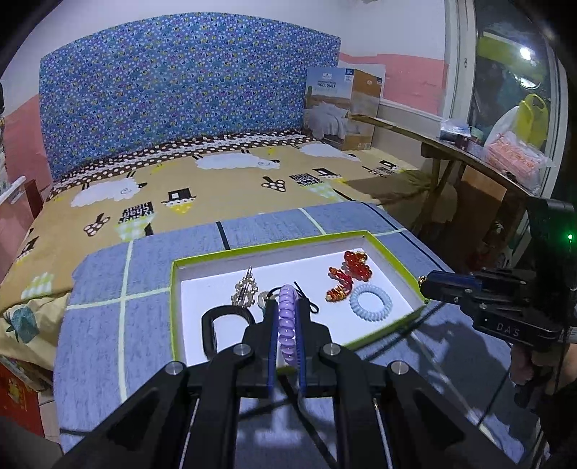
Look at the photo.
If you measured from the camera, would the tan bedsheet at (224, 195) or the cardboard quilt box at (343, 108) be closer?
the tan bedsheet
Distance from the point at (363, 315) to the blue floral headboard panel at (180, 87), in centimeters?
131.8 centimeters
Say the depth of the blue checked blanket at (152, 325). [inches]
7.7 inches
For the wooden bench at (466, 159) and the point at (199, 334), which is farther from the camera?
the wooden bench at (466, 159)
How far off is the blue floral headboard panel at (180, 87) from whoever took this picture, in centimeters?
91.5 centimeters
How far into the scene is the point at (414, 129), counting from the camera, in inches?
42.7 inches
